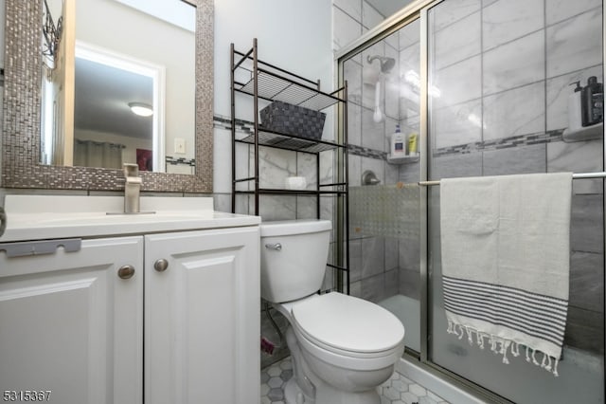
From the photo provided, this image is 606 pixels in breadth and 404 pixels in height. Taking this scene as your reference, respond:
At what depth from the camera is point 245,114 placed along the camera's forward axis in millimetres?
1342

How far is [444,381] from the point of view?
118cm

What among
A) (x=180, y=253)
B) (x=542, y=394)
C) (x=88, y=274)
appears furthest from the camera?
(x=542, y=394)

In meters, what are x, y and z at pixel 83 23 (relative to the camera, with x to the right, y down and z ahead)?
(-0.81, -0.66, 0.96)

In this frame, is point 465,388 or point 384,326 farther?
point 465,388

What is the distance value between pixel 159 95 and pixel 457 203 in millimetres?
1339

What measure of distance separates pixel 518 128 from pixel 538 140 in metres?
0.11

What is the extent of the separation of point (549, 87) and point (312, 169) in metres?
1.28

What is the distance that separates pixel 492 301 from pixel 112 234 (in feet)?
4.20

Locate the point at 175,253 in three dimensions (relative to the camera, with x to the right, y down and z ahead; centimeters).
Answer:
(-35, 14, 71)

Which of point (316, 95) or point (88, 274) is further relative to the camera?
point (316, 95)

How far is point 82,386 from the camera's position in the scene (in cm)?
59

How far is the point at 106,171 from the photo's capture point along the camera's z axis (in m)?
0.98

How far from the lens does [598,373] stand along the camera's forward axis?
3.13ft

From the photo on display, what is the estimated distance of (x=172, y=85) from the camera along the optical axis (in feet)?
3.71

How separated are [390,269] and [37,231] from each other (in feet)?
5.23

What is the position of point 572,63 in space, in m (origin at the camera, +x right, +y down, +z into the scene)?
(1.27, -0.65, 1.22)

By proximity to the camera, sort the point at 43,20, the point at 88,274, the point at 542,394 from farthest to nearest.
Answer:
the point at 542,394 > the point at 43,20 > the point at 88,274

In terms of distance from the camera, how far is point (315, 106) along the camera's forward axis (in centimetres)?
163

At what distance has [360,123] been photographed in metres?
1.71

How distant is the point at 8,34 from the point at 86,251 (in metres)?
0.83

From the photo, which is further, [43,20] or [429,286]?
[429,286]

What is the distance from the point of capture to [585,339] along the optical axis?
3.53ft
